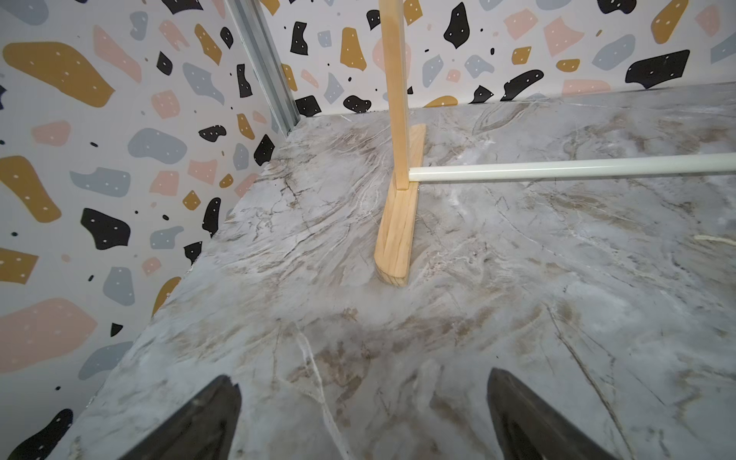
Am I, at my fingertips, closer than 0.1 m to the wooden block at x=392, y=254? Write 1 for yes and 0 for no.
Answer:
0
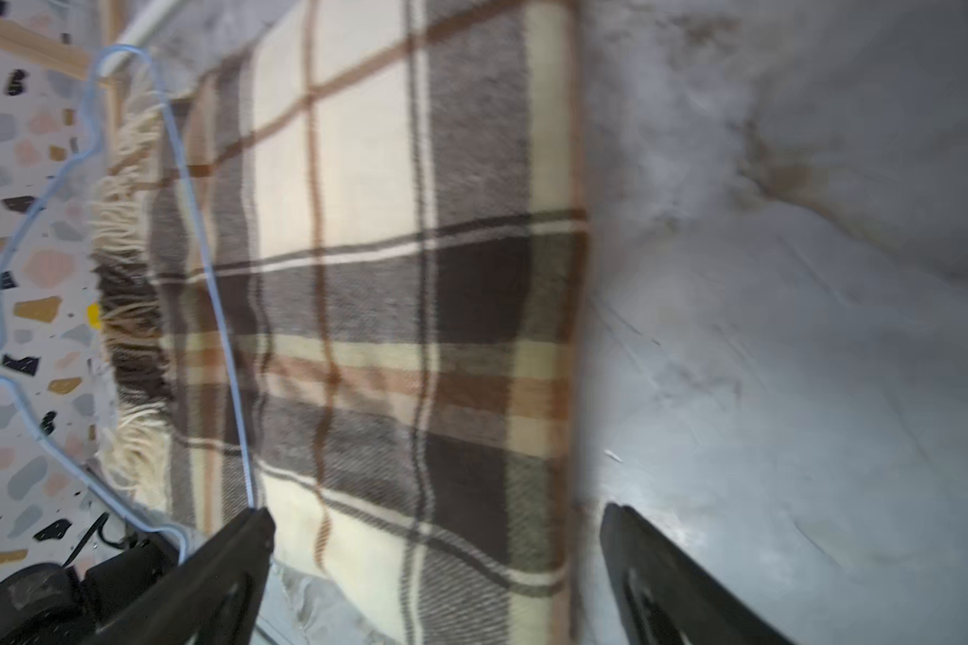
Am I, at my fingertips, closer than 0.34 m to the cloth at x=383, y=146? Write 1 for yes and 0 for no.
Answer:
1
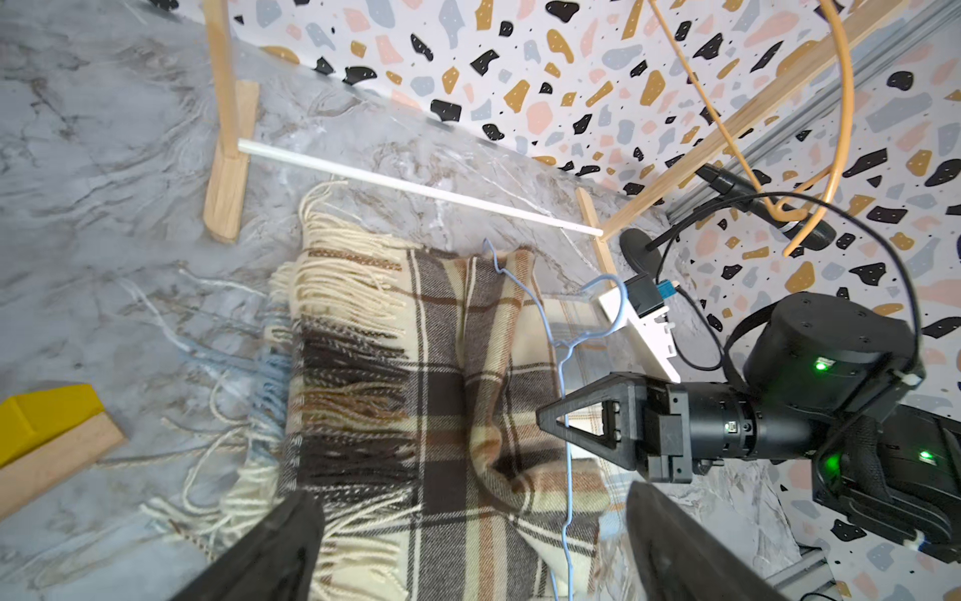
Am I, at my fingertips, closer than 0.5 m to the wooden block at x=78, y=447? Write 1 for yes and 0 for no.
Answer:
1
